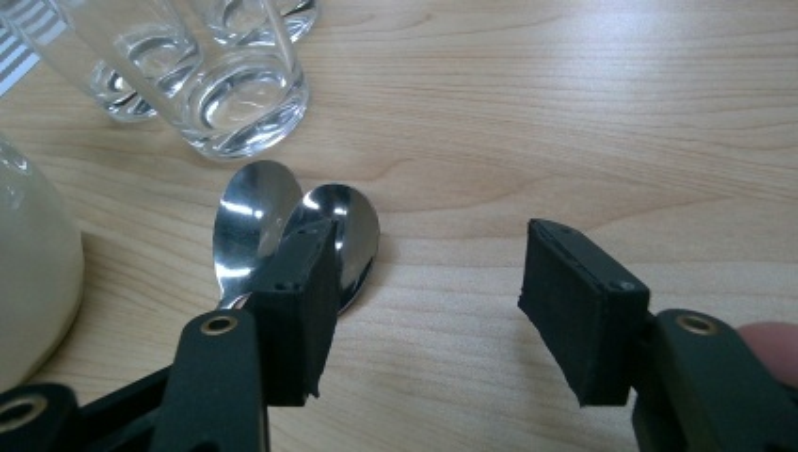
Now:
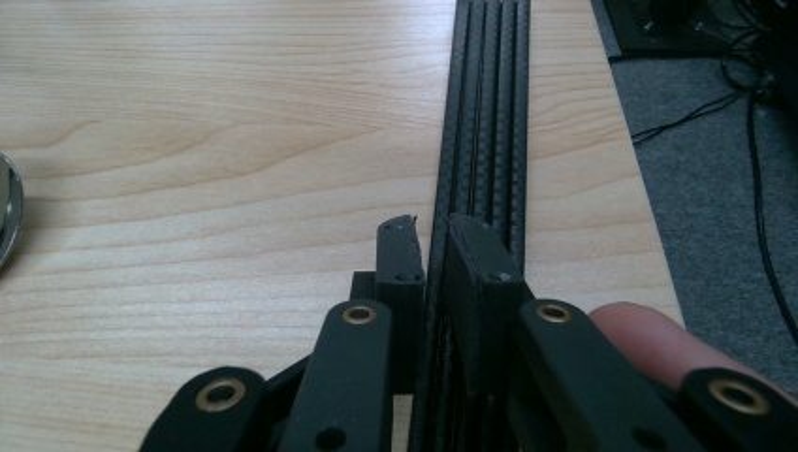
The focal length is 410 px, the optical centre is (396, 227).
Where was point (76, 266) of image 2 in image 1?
[413, 305]
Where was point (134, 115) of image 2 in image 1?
[444, 156]
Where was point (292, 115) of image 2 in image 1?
[612, 171]
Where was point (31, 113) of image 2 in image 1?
[352, 147]
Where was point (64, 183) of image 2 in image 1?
[391, 219]
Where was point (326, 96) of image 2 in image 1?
[648, 153]
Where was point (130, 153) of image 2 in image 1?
[447, 195]
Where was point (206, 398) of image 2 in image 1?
on the gripper
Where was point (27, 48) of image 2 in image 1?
[341, 84]
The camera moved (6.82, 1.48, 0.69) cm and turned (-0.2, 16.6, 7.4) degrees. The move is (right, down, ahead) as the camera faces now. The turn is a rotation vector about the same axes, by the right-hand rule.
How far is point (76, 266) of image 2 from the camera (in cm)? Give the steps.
In image 1: (413, 305)
Lens distortion: small
Corrected for the turn = (413, 305) rotated by (0.2, -16.6, -7.4) degrees = (303, 311)
Disparity in x = 303 - 76 = 227 px
Pixels from centre = 303 - 396 = -93 px
Depth = (focal length · move right - pixels from centre · move ahead) / disparity = (410 · 6.82 - (-93) · 0.69) / 227 = (2796.2 - (-64.17)) / 227 = 2860.37 / 227 = 12.6 cm
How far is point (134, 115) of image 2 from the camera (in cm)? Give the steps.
In image 1: (444, 156)
Lens distortion: small
Corrected for the turn = (444, 156) rotated by (0.2, -16.6, -7.4) degrees = (315, 156)
Disparity in x = 315 - 134 = 181 px
Pixels from centre = 315 - 396 = -81 px
Depth = (focal length · move right - pixels from centre · move ahead) / disparity = (410 · 6.82 - (-81) · 0.69) / 181 = (2796.2 - (-55.89)) / 181 = 2852.09 / 181 = 15.8 cm
